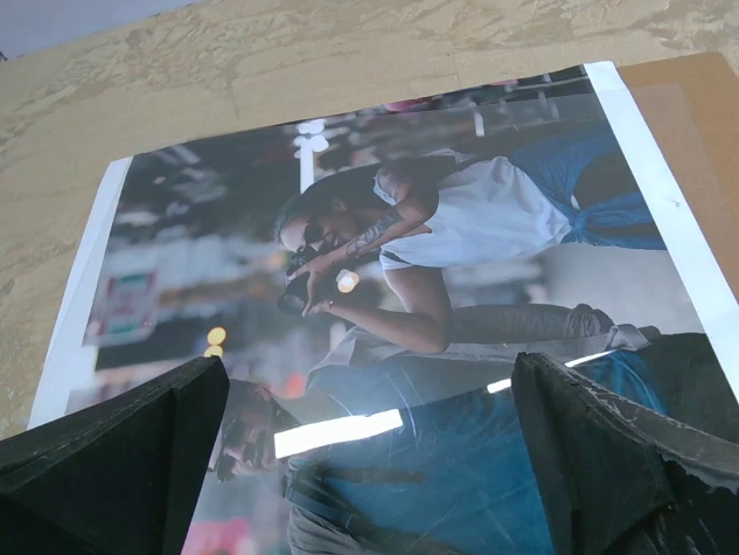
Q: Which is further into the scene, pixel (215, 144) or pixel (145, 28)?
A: Pixel (145, 28).
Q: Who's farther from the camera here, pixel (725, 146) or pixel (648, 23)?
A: Pixel (648, 23).
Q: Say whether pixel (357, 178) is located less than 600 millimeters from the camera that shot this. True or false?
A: True.
